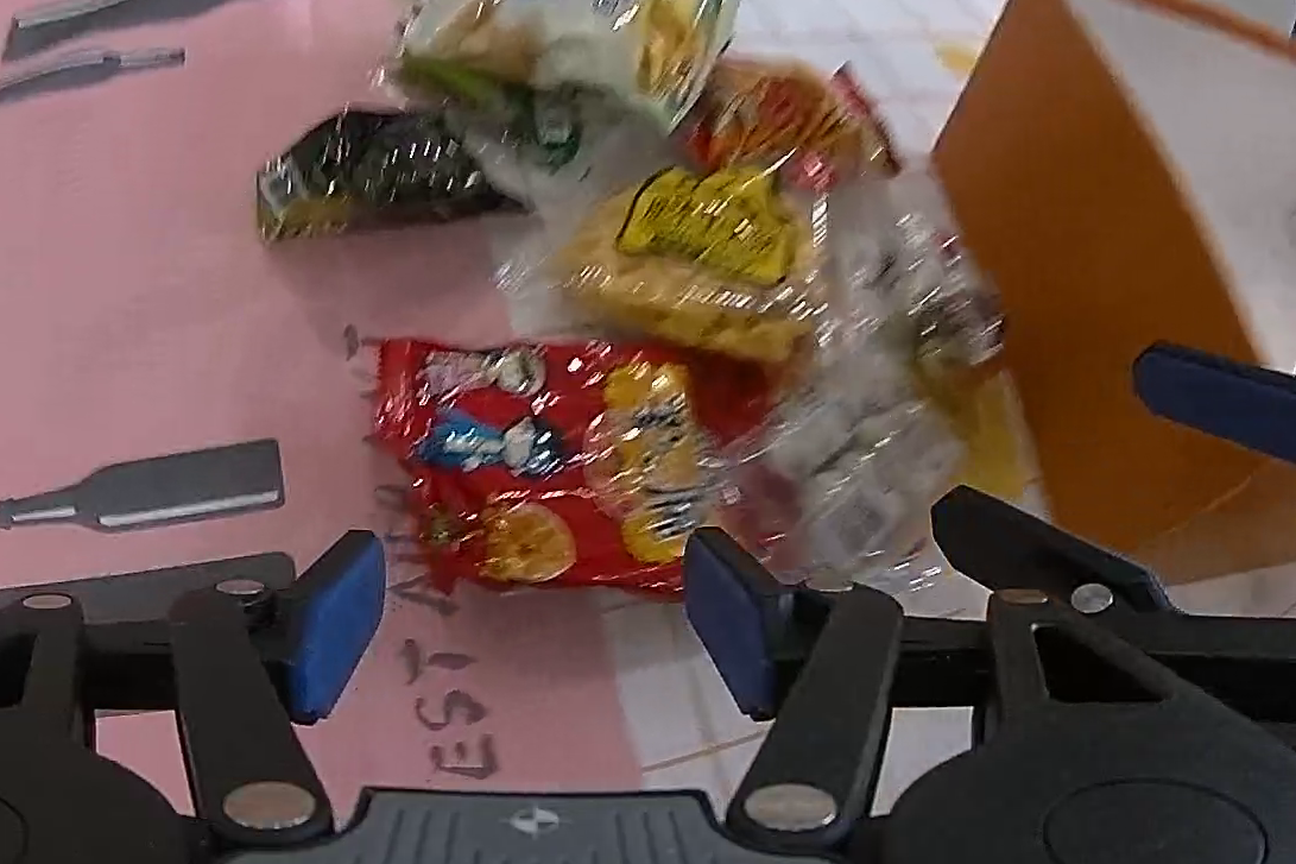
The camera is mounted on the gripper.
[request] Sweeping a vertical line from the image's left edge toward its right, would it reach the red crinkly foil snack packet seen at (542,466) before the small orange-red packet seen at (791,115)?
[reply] yes
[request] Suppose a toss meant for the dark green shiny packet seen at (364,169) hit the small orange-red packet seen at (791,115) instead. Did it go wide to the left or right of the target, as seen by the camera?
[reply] right
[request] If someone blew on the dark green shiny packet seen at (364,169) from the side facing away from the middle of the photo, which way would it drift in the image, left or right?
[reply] right
